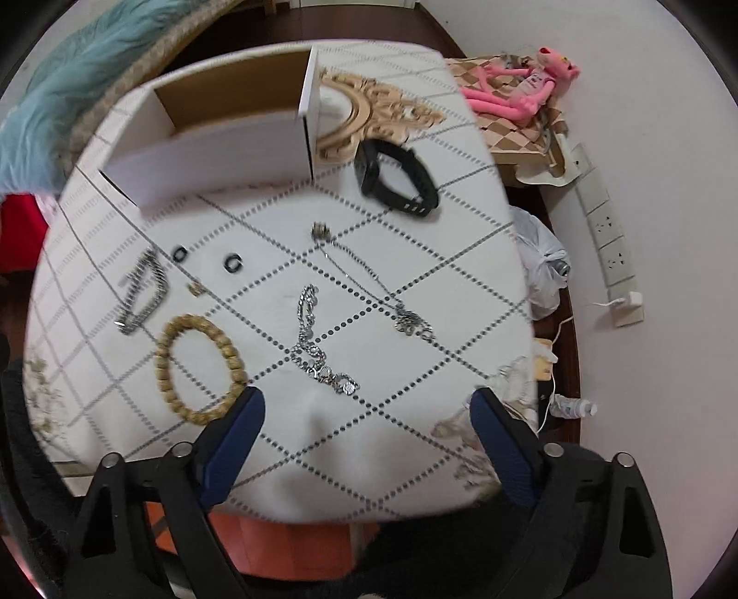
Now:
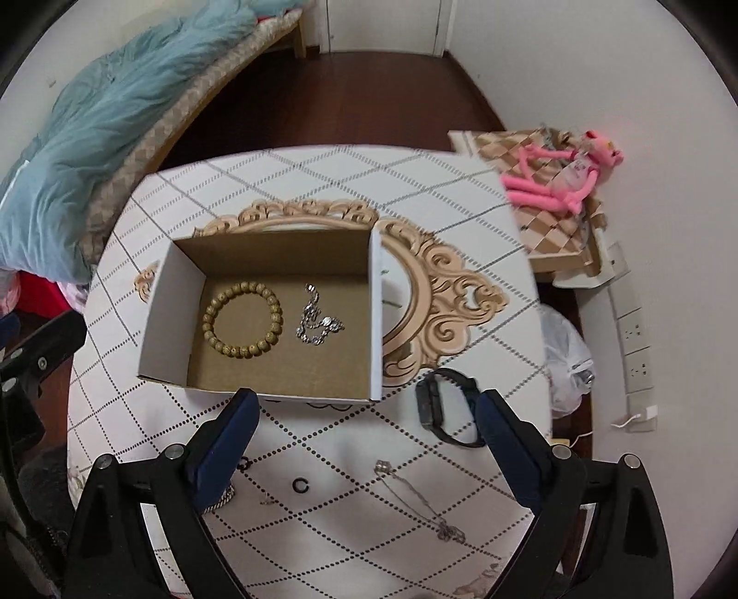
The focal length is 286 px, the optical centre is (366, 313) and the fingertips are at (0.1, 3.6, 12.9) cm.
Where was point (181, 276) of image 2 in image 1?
[153, 117]
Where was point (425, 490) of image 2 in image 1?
[372, 261]
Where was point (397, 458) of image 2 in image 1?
[337, 224]
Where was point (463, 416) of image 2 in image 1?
[407, 189]
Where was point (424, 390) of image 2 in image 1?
[361, 154]
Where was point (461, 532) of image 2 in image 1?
[426, 324]
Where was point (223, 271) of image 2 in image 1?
[189, 115]
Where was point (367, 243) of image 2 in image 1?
[308, 57]
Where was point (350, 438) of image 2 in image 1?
[289, 211]
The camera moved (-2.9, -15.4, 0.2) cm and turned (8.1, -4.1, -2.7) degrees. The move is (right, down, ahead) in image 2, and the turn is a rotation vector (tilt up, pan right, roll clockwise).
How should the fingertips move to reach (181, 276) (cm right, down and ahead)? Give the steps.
Match in image 1: (153, 117)
Lens distortion: too large to triangulate
Depth ≈ 21.6 cm
Right of the camera ≈ -16.7 cm
Down from the camera ≈ -3.3 cm
From the fingertips = (right, down, depth) - fingertips = (-16.7, -3.3, 21.6) - (0.1, 3.6, 12.9) = (-16.8, -6.9, 8.7) cm
Between the fingers? no
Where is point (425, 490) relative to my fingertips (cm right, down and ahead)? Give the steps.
Match in image 1: (372, 261)
Lens distortion: too large to triangulate
Depth ≈ 19.9 cm
Right of the camera ≈ 4.8 cm
Down from the camera ≈ 14.6 cm
From the fingertips = (right, down, depth) - fingertips = (4.8, 14.6, 19.9) - (0.1, 3.6, 12.9) = (4.7, 11.0, 7.0) cm
Between the fingers? no
